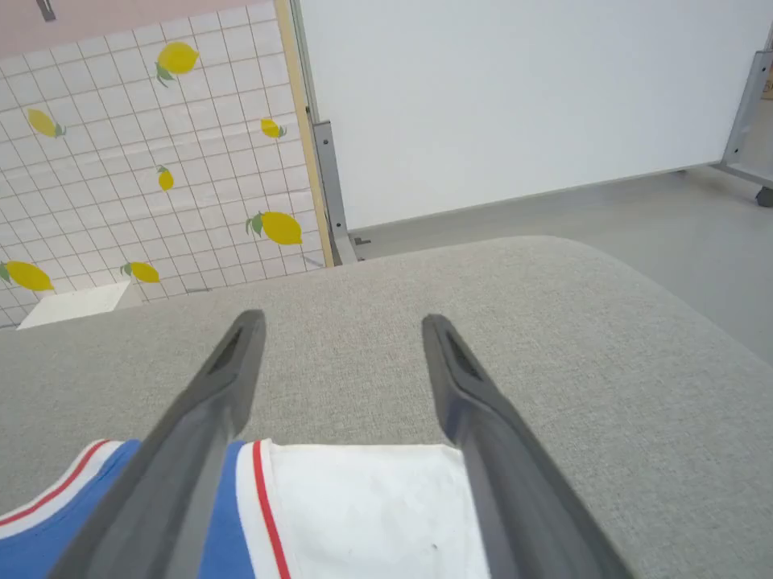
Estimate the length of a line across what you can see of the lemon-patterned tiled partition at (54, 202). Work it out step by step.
True span ≈ 49.2 cm
Edges: (26, 54), (71, 289)
Apparent span = √((71 − 26)² + (289 − 54)²) = 239 px
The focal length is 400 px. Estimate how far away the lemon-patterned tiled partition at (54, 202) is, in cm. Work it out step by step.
Distance = focal length × true span ÷ apparent span = 400 × 49.2 ÷ 239 = 82.3 cm
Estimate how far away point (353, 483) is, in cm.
21.3
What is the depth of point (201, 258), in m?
0.925
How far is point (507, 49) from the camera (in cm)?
91.5
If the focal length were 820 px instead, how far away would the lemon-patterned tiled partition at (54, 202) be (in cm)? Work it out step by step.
Distance = focal length × true span ÷ apparent span = 820 × 49.2 ÷ 239 = 168.8 cm
